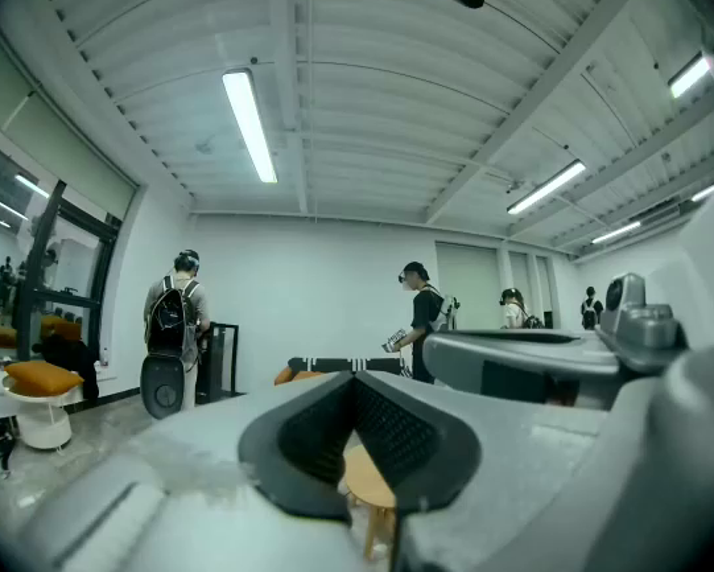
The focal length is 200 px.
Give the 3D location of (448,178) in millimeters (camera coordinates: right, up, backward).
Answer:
(1156, 1319, -2174)

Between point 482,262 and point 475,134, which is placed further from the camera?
point 482,262

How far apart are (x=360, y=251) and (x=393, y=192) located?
97.8cm

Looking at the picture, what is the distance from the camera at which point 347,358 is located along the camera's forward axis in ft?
8.611

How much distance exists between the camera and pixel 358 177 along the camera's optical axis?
224.5 cm

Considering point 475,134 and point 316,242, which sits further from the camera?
point 316,242

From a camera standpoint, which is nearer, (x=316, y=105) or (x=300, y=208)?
(x=316, y=105)

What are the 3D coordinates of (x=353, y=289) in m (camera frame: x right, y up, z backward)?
(-0.054, -0.058, -2.807)

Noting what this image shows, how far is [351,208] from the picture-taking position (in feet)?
9.297

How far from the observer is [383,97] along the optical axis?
1211 mm

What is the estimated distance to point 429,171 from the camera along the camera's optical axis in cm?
206.7

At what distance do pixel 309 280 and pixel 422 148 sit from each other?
2.138m

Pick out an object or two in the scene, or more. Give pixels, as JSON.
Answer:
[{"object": "table", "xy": [368, 489]}]

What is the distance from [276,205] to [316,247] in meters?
0.873

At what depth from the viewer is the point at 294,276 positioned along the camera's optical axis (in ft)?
8.860

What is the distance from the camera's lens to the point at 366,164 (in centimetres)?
201.5

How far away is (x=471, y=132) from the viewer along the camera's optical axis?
145.7 cm

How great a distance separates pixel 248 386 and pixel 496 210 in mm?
4525
